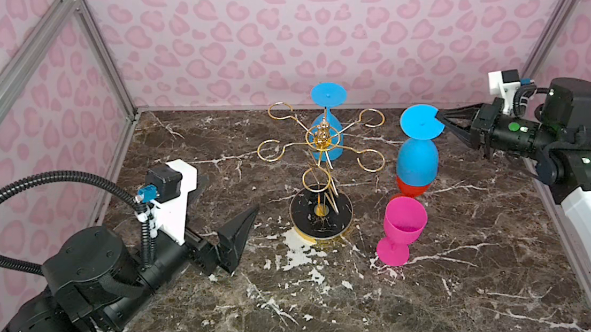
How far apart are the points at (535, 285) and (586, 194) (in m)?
0.496
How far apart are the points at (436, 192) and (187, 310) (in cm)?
65.9
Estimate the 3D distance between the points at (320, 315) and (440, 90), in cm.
75.3
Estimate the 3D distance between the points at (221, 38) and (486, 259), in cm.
86.2
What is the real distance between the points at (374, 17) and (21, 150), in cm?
86.2
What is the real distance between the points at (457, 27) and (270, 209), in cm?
68.9
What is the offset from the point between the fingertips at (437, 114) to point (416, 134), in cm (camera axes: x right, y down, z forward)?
-3.9, 3.5, -0.9
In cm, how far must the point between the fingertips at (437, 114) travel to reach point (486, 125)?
10.8
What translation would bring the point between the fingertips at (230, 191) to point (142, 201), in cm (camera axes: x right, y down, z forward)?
-6.6, -0.7, -13.8
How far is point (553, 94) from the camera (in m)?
0.560
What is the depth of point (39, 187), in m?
0.346
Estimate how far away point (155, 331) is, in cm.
82.6
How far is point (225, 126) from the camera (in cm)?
118.6
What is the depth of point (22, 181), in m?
0.336
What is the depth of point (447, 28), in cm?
106.6
